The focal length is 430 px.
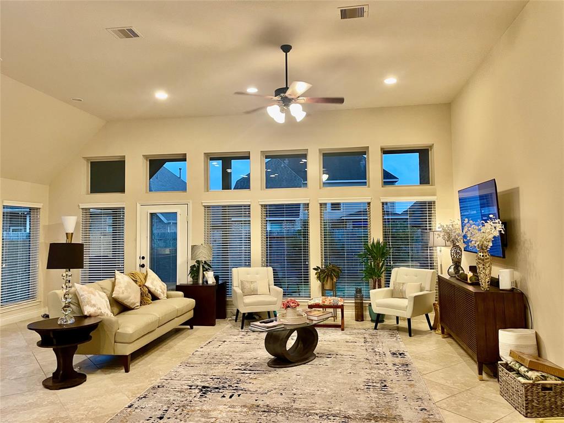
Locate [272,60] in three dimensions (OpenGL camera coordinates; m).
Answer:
(-0.11, 1.83, -5.17)

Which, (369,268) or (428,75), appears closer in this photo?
(428,75)

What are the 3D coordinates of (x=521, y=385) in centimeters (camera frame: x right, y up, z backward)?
(184, -134, -327)

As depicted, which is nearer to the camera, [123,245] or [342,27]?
[342,27]

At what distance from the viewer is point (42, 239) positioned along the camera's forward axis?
785cm

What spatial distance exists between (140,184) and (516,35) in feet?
20.3

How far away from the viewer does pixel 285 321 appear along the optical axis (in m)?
4.60

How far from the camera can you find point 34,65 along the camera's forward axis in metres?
5.20

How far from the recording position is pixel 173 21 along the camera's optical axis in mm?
4188

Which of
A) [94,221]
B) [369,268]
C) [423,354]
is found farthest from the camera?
[94,221]

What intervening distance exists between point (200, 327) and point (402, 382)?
3.48 metres

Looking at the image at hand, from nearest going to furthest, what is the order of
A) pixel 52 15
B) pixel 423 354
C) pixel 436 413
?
pixel 436 413
pixel 52 15
pixel 423 354

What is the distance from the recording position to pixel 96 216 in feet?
26.0

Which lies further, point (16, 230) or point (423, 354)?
point (16, 230)

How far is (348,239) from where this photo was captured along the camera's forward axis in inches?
286

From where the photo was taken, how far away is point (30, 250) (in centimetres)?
765

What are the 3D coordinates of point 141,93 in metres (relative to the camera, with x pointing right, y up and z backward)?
(-2.09, 1.76, -6.32)

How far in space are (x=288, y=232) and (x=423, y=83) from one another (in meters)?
3.21

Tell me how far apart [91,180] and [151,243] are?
176 centimetres

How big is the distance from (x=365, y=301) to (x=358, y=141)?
271 centimetres

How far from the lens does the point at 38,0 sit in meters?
3.77

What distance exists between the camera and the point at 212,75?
222 inches

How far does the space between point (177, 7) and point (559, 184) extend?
12.0ft
